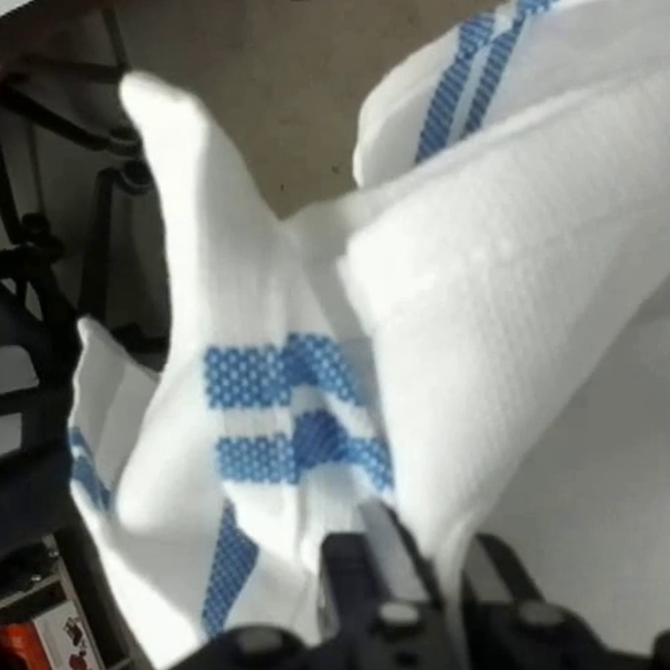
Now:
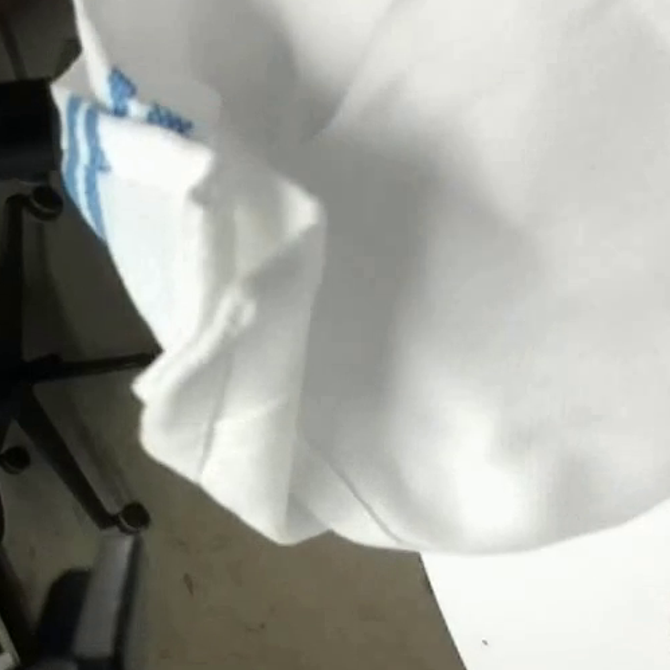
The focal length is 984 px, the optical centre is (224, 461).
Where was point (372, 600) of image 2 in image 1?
hidden
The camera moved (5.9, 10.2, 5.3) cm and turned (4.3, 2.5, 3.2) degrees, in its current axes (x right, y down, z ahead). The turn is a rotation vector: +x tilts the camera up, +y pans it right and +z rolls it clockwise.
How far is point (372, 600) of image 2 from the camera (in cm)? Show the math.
In image 1: hidden, so can't triangulate
Depth ≈ 167.0 cm
